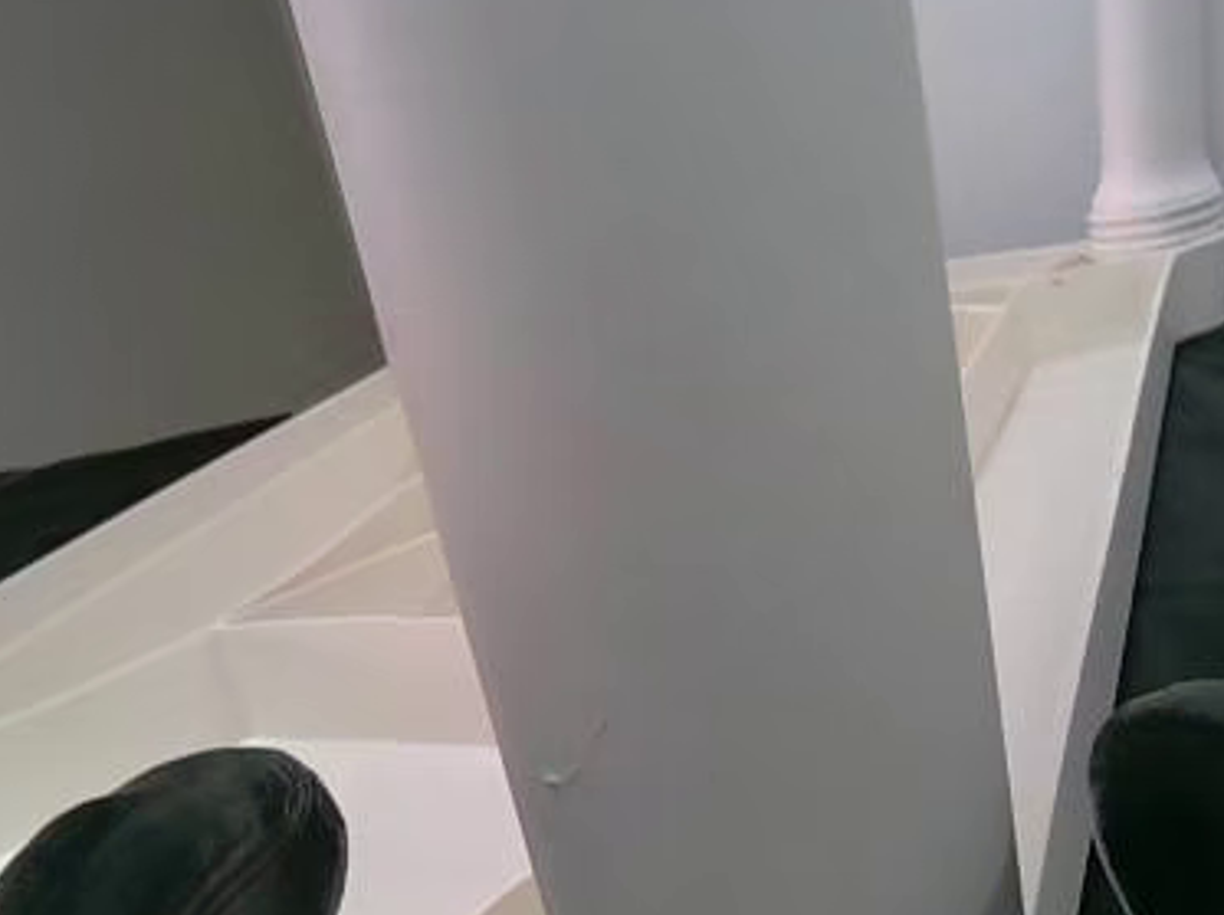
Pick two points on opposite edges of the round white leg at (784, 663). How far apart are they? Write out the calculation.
True size ≈ 3.3 cm
Edge pixels: (495, 719), (985, 625)
Size in pixels = sqrt((985 - 495)^2 + (719 - 625)^2) = 499 px
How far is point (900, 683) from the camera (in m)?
0.084
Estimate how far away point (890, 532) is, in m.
0.081
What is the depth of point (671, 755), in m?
0.081
